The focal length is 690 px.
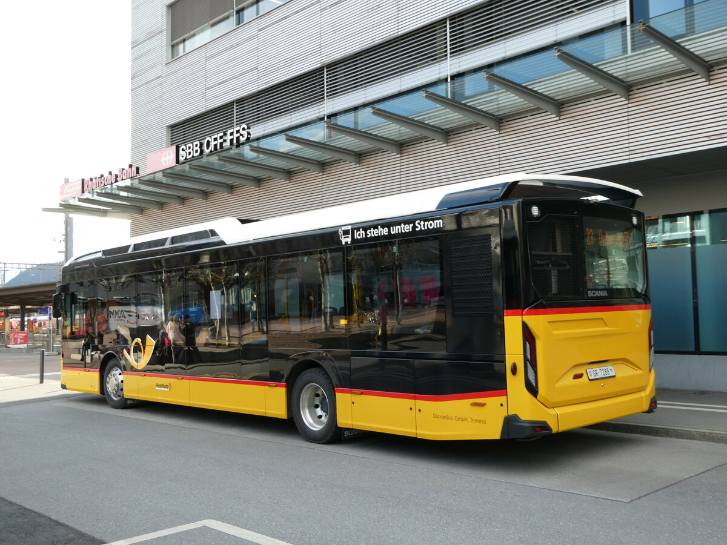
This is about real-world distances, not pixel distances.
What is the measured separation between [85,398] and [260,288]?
25.1 ft

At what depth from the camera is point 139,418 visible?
464 inches

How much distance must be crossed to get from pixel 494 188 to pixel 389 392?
261cm

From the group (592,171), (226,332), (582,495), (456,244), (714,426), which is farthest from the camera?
(592,171)

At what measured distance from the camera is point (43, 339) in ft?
155

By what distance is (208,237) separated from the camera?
10703 mm

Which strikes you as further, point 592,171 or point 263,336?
point 592,171

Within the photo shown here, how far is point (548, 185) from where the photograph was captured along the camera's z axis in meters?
7.11

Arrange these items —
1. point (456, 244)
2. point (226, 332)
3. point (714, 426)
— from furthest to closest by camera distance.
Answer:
point (226, 332) > point (714, 426) > point (456, 244)

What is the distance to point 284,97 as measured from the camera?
1977 centimetres

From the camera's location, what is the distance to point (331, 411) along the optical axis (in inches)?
339

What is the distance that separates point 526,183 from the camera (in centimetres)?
696

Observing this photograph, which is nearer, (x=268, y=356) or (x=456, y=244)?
(x=456, y=244)

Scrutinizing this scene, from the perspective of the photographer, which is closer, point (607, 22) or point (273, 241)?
point (273, 241)

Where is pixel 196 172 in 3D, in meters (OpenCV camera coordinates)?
(-4.51, -2.69, 18.58)

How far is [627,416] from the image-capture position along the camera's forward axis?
9.55 m

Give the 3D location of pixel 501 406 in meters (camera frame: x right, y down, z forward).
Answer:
(1.35, 1.31, 6.73)

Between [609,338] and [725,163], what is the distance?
5793 millimetres

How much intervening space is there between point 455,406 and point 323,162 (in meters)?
11.2

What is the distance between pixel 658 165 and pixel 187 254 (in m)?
7.90

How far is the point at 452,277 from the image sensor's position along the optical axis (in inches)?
285

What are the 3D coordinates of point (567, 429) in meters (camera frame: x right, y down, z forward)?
(2.01, 1.54, 6.75)

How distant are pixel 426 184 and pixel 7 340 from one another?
3648 cm
